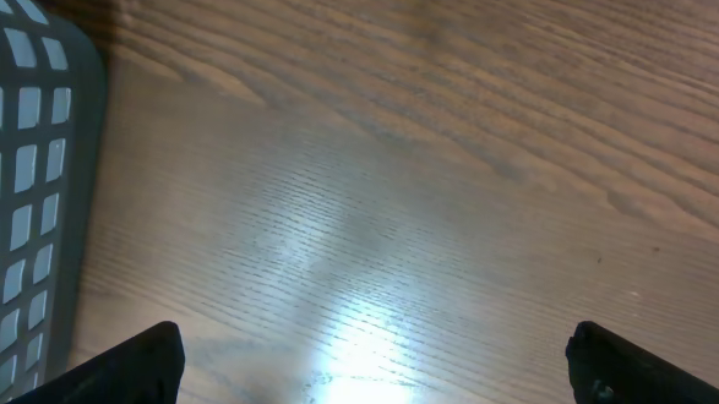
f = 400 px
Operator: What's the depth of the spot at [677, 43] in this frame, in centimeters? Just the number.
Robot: 23.6
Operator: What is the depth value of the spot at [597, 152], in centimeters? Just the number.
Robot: 25.8
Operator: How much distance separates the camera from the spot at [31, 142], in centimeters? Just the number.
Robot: 22.0
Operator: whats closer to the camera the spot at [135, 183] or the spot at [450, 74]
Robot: spot at [450, 74]
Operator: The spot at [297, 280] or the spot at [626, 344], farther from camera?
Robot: spot at [297, 280]
